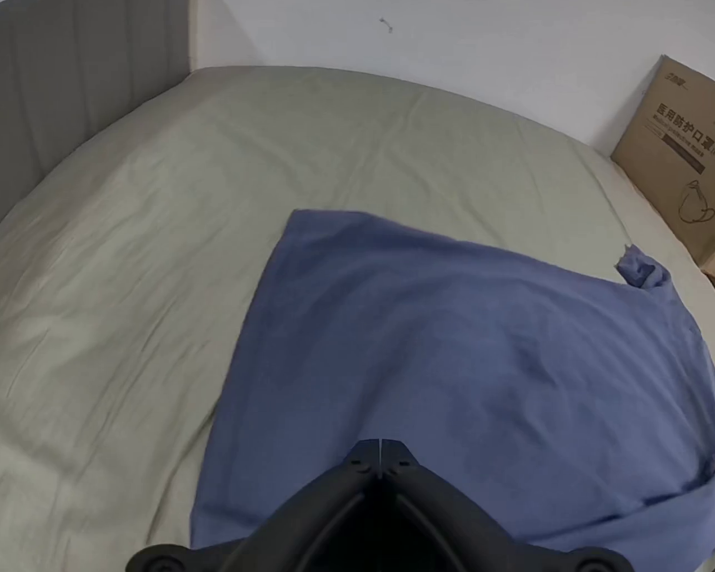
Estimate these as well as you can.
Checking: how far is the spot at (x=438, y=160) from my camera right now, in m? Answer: The depth is 0.458 meters.
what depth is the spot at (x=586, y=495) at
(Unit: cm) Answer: Estimated at 15.3 centimeters.
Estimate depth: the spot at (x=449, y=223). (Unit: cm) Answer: Maybe 35.2 centimeters.
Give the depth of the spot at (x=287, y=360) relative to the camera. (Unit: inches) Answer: Roughly 8.5 inches from the viewpoint.
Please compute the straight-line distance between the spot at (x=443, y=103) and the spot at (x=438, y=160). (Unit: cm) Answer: approx 37.9 centimeters
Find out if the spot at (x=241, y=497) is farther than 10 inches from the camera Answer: No
